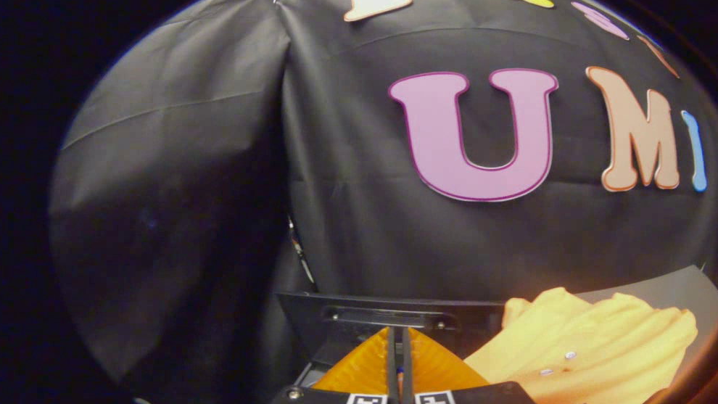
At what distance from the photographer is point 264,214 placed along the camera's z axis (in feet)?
1.468

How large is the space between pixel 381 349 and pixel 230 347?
1.366 feet

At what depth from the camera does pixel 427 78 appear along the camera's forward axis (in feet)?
1.302

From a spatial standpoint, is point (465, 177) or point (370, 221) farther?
point (370, 221)

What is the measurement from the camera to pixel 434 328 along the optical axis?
25.9 centimetres

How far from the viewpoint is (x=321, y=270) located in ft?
1.833

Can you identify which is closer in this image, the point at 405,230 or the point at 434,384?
the point at 434,384

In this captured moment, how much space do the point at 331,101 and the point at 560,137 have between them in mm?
469

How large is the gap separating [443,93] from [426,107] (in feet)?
0.154

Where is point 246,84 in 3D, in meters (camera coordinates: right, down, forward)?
(-0.229, -0.266, 0.368)

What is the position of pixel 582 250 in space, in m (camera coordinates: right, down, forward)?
(0.475, 0.101, 0.334)

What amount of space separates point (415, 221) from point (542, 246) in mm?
292

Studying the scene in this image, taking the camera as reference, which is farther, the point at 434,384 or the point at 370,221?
the point at 370,221

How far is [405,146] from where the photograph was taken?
0.479 metres

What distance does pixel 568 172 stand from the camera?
1.055ft

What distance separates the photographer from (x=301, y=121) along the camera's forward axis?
0.474 meters

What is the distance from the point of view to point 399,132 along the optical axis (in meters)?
0.473
